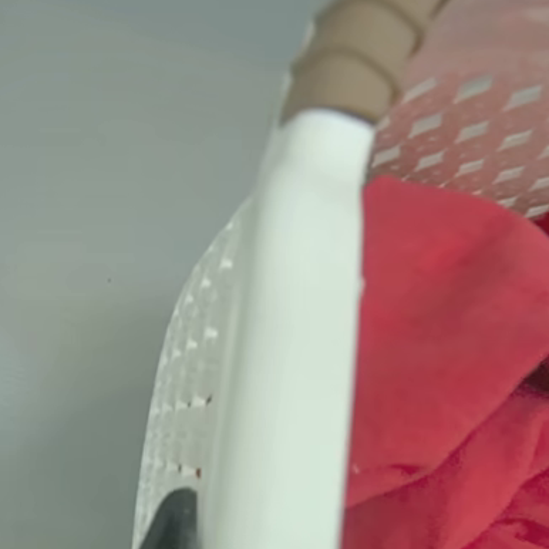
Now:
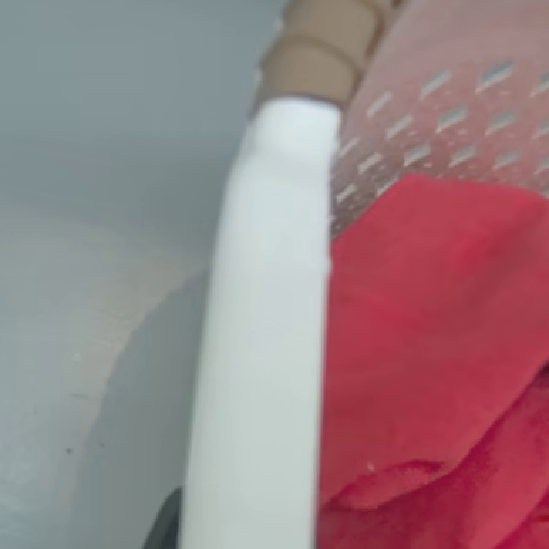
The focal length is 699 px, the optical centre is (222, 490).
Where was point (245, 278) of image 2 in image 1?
moved
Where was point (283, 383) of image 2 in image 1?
moved
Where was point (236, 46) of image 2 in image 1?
out of view
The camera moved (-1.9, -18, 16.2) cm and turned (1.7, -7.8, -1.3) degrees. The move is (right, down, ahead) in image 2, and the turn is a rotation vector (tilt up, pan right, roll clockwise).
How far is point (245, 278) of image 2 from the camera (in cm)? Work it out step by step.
In image 1: it moved, so can't triangulate
Depth ≈ 6.9 cm
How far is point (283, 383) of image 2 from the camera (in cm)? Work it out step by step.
In image 1: it moved, so can't triangulate
Depth ≈ 6.7 cm
